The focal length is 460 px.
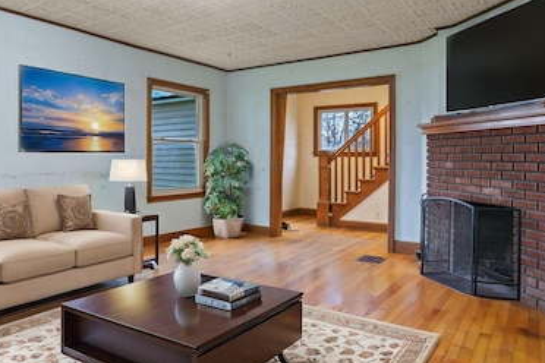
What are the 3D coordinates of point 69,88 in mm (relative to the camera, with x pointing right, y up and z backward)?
(-2191, 1004, -4627)

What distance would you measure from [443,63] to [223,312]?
4097 mm

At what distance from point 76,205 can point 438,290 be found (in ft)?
11.0

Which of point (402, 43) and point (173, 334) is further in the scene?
point (402, 43)

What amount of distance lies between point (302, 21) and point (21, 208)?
10.6 feet

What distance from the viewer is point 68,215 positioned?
13.0 ft

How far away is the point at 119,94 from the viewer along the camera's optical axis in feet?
17.1

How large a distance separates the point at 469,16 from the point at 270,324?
387 cm

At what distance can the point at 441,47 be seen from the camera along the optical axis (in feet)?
17.3

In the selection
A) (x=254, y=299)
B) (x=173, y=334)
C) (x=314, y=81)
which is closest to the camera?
(x=173, y=334)

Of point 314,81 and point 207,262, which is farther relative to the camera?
point 314,81

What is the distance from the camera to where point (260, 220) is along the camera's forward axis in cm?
706

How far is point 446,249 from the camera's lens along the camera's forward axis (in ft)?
16.3

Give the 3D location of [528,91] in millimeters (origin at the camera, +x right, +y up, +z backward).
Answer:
(2050, 749, -4060)

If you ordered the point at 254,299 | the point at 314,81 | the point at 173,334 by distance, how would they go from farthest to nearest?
1. the point at 314,81
2. the point at 254,299
3. the point at 173,334

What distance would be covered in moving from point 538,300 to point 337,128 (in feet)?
19.0

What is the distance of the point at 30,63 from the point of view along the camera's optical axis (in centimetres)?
422

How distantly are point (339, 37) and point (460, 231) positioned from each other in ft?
8.05

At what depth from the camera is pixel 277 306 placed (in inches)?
98.2

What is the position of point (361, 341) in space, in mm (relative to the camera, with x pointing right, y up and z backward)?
(542, -1017, -3104)

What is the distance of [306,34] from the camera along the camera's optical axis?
519cm

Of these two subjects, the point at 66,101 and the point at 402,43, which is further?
the point at 402,43

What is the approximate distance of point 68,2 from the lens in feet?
12.6
